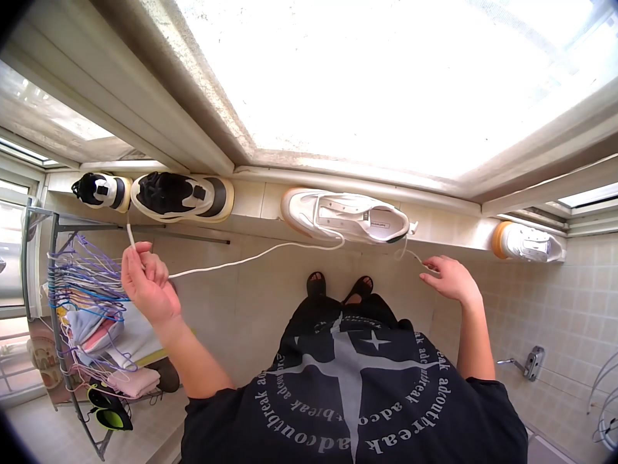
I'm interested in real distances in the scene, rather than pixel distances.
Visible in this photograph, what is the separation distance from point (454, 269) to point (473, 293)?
0.222 ft

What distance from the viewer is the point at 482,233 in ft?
1.59

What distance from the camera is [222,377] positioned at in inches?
14.86

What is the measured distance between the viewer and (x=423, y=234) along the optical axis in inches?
19.80

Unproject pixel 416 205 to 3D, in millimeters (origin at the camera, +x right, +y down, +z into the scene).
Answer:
(245, -61, 506)

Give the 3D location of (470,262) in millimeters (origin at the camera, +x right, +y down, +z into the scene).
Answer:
(854, 167, 1053)

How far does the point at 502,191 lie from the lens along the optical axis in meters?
0.33

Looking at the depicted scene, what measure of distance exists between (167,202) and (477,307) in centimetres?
64.1

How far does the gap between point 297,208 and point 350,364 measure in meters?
0.29

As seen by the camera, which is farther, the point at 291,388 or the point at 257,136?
the point at 257,136

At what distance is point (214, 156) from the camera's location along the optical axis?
16.06 inches

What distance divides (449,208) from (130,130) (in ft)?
2.18

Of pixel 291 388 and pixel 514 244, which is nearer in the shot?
pixel 291 388

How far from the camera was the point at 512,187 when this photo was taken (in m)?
0.31

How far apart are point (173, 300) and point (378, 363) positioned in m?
0.33

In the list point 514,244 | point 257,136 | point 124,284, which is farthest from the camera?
point 514,244

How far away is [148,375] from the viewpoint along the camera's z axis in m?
0.64

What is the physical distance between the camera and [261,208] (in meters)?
0.52

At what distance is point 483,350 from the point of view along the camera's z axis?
0.34 meters

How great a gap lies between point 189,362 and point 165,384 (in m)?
1.08

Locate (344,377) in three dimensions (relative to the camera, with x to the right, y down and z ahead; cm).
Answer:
(4.9, 20.9, 29.4)

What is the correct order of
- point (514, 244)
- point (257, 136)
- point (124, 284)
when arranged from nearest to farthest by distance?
1. point (124, 284)
2. point (257, 136)
3. point (514, 244)

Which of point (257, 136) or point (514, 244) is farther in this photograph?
point (514, 244)
